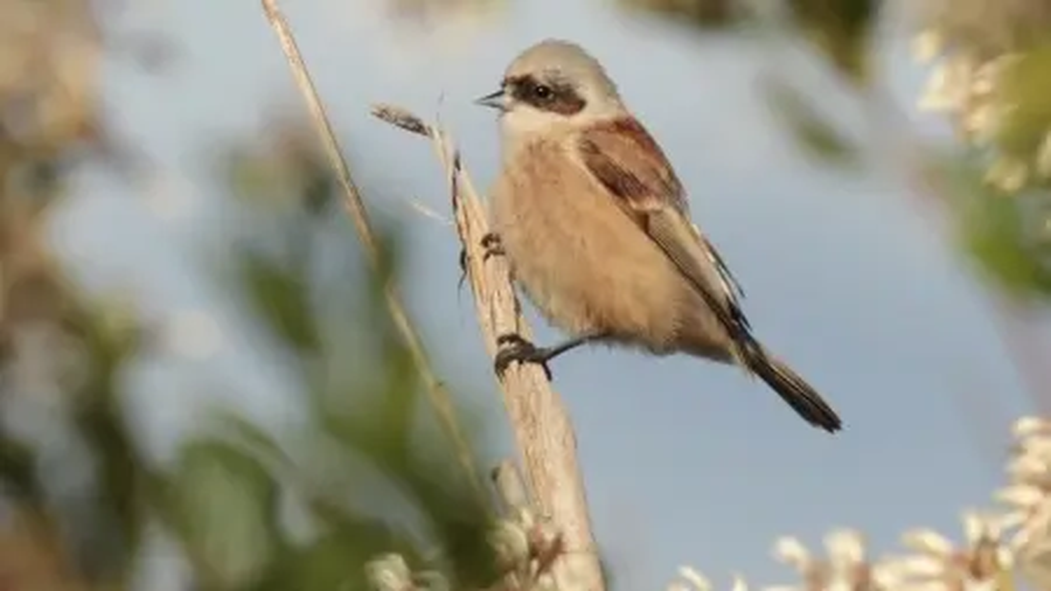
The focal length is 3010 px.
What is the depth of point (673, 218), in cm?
61.7
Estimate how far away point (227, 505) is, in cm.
26.7
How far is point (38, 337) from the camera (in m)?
0.268
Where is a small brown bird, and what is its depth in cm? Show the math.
Pixel: (613, 227)
Edge pixels: (505, 73), (823, 428)
Span in pixels = sqrt((823 - 505)^2 + (428 - 73)^2) = 477 px
True span: about 9.7 cm
Distance from the camera = focal length * true span / span in pixels = 3010 * 9.7 / 477 = 61.2 cm
